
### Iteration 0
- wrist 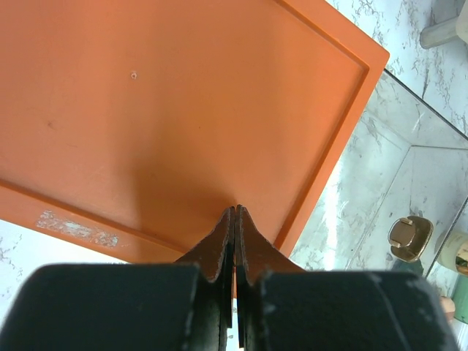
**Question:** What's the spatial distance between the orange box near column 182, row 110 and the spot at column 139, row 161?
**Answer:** 3.3 cm.

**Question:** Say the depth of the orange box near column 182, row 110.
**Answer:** 13.9 cm.

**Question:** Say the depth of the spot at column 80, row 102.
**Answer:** 13.0 cm.

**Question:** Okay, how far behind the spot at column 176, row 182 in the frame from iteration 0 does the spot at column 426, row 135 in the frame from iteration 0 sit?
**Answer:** 22.0 cm.

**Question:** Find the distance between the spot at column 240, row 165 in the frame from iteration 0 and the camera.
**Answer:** 15.0 cm.


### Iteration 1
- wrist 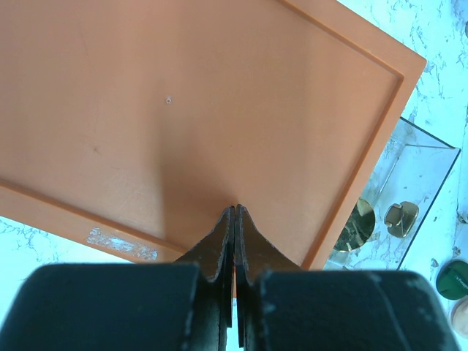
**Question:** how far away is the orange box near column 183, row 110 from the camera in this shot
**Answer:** 14.0 cm.

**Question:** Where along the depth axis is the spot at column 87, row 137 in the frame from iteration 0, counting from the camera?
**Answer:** 13.2 cm.

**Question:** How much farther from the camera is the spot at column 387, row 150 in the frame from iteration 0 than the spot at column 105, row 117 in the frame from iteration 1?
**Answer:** 21.7 cm.

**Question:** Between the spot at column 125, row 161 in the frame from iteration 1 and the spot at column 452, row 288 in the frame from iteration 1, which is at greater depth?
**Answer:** The spot at column 452, row 288 in the frame from iteration 1.

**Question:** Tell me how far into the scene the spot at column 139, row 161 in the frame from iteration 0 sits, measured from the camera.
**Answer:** 13.9 cm.

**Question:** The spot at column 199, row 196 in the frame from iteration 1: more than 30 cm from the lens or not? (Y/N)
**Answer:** N.

